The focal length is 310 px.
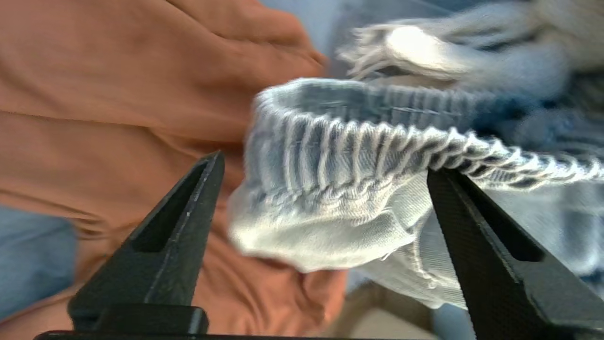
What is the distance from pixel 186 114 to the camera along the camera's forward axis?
0.284m

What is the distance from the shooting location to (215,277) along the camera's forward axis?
34.2cm

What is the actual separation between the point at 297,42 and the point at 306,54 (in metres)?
0.017

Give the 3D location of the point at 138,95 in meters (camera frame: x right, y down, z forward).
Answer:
(-0.140, -0.067, 0.261)

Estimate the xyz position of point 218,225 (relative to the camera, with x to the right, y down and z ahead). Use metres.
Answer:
(-0.087, 0.053, 0.319)

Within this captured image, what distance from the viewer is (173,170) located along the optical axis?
29.4 centimetres

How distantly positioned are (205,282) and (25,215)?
0.169 metres

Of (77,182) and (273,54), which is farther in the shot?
(273,54)

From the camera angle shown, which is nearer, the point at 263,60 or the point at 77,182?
the point at 77,182

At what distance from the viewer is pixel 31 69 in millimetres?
220

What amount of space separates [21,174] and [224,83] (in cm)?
18.0

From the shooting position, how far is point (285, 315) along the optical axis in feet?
1.378

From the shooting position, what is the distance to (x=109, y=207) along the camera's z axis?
0.843 feet

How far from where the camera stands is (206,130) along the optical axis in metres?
0.299

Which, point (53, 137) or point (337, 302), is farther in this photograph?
point (337, 302)

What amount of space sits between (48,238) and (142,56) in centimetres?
17.1

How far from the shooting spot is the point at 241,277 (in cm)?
36.5

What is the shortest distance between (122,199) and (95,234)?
0.115 ft

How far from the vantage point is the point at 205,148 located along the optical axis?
31.1 cm

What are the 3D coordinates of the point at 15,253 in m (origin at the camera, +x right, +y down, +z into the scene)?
(-0.221, 0.062, 0.235)

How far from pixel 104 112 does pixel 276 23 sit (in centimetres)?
19.5
